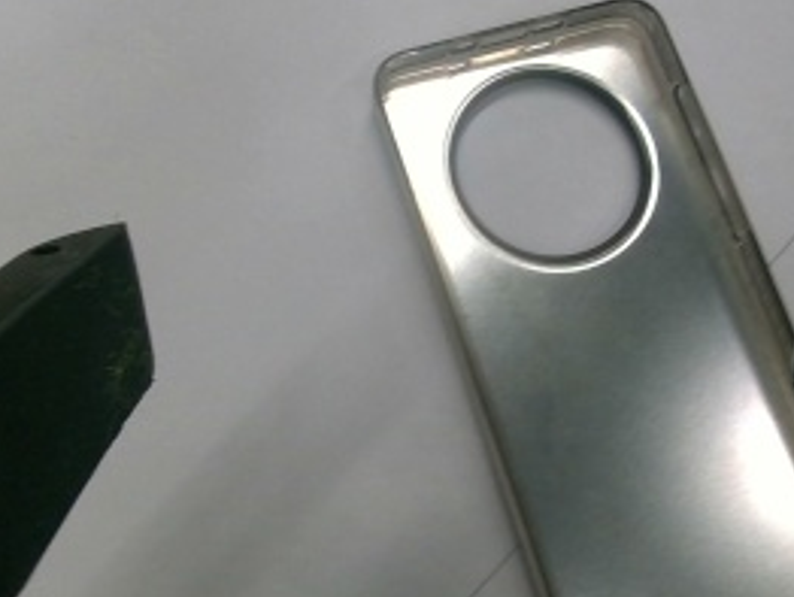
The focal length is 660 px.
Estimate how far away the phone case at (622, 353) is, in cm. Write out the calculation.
Real size ≈ 8.4 cm
Opposite edges: (479, 411), (778, 292)
Size in pixels = √((778 - 479)² + (411 - 292)²) = 322 px
Distance = focal length × real size / size in pixels = 660 × 8.4 / 322 = 17.2 cm
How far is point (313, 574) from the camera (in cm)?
14.5
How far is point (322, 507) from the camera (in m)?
0.149
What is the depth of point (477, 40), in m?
0.179
